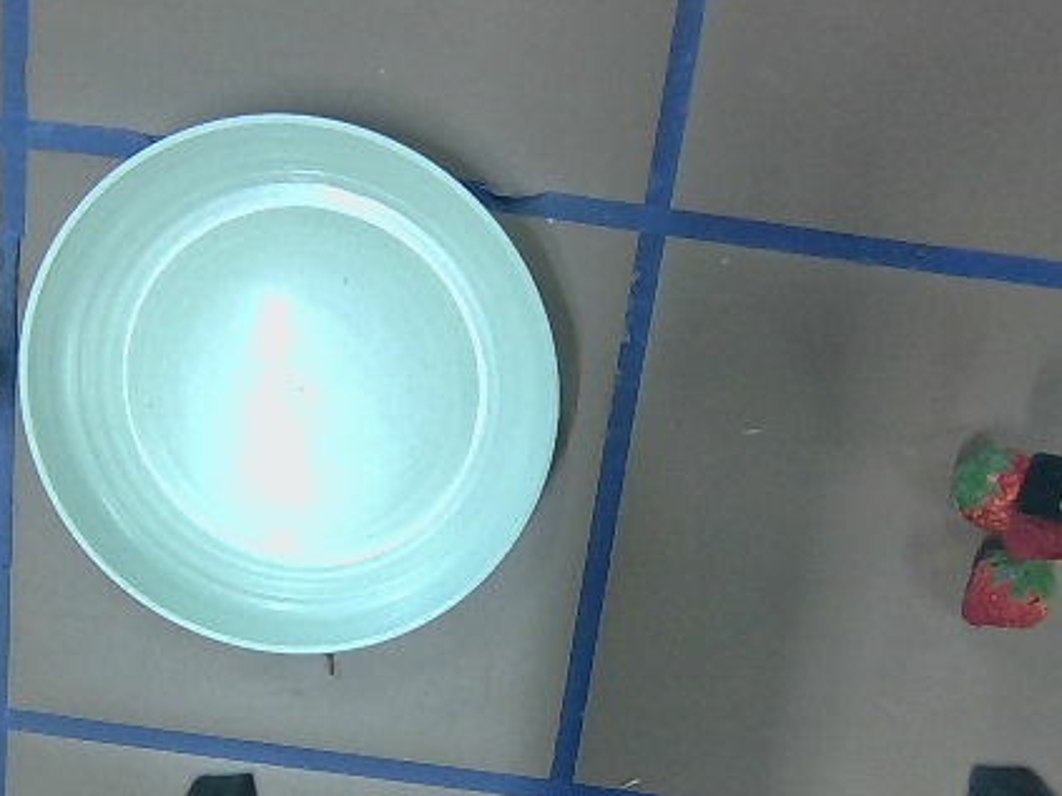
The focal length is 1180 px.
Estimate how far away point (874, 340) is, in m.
0.443
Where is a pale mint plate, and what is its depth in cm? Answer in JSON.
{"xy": [289, 387], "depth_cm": 44.4}
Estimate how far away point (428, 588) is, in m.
0.449
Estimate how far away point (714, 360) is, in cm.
44.5
